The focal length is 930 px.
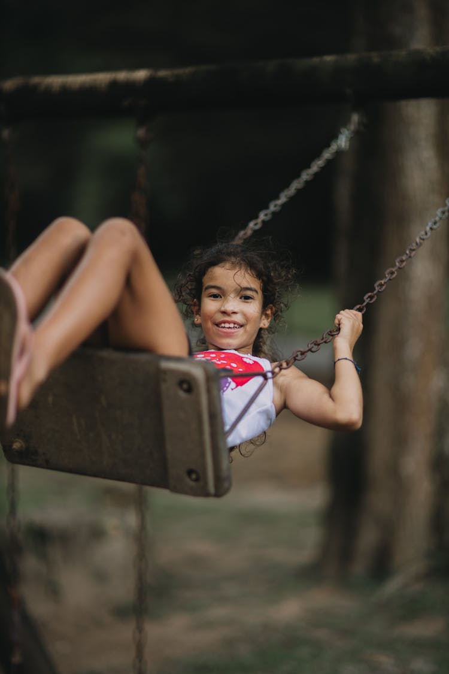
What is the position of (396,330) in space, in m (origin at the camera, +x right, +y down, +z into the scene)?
(1.10, -0.04, 5.94)

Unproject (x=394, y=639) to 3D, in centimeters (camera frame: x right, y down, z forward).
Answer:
(93, 166, 511)

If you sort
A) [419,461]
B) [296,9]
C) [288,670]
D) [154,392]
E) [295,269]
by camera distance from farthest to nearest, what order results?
[296,9]
[419,461]
[288,670]
[295,269]
[154,392]

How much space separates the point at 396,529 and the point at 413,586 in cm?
42

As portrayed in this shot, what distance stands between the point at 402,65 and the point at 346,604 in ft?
12.2

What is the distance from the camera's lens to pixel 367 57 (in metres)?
3.12

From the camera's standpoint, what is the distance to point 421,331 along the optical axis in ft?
19.5

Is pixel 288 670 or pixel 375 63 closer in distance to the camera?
pixel 375 63

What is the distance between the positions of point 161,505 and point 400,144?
3747mm

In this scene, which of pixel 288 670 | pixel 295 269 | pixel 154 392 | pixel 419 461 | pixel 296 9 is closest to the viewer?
pixel 154 392

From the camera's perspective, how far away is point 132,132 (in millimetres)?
15367

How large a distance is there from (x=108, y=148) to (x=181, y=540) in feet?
32.7

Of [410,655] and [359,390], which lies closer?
[359,390]

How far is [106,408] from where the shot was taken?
228cm

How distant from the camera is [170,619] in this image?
5.60 metres

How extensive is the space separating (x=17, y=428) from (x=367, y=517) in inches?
161

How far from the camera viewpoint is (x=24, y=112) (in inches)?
146

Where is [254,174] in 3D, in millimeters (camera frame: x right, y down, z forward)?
(620, -3338, 19047)

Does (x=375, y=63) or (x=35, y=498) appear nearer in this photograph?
(x=375, y=63)

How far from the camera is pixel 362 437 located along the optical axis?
20.1ft

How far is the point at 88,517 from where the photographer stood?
5938 mm

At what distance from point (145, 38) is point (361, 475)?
9.28 metres

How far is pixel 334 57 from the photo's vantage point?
10.4ft
